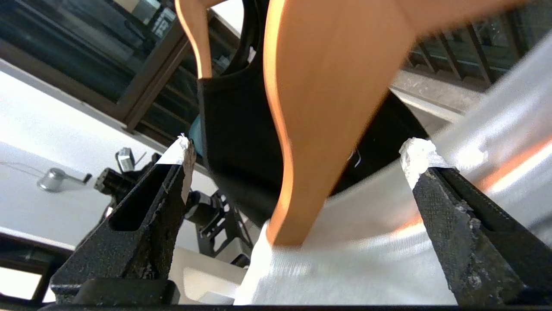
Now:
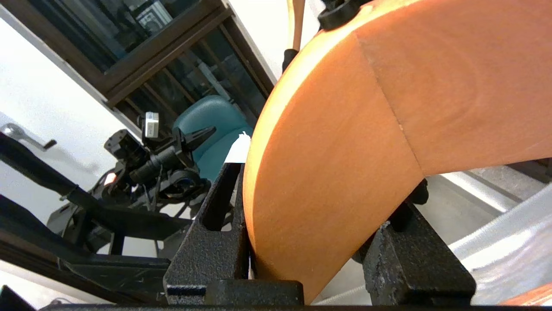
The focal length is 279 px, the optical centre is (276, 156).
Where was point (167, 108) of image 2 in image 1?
[180, 120]
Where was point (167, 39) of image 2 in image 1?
[162, 57]
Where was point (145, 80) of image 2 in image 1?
[153, 100]
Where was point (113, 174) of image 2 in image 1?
[110, 208]
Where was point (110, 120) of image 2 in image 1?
[132, 143]
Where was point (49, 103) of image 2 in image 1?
[79, 142]
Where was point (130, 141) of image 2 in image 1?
[113, 177]
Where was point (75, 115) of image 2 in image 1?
[102, 146]
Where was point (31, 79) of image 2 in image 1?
[59, 125]
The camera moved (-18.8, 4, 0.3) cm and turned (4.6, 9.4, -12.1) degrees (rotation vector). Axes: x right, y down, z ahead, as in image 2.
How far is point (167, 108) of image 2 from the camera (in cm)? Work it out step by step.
In image 1: (180, 120)
Lens distortion: small
With the camera's turn undone = (180, 120) rotated by (-4.6, -9.4, 12.1) degrees = (135, 115)
Parallax in x = 135 - 167 = -32 px
Pixels from centre = 135 - 276 = -141 px
Depth = (focal length × move right - pixels from centre × move ahead) / parallax = (279 × (-18.8) - (-141) × 0.3) / (-32) = (-5245.2 - (-42.3)) / (-32) = -5202.9 / (-32) = 162.6 cm
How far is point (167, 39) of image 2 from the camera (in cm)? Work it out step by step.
In image 1: (162, 57)
Lens distortion: small
With the camera's turn undone = (162, 57) rotated by (-4.6, -9.4, 12.1) degrees = (132, 47)
Parallax in x = 132 - 167 = -35 px
Pixels from centre = 132 - 276 = -144 px
Depth = (focal length × move right - pixels from centre × move ahead) / parallax = (279 × (-18.8) - (-144) × 0.3) / (-35) = (-5245.2 - (-43.2)) / (-35) = -5202 / (-35) = 148.6 cm
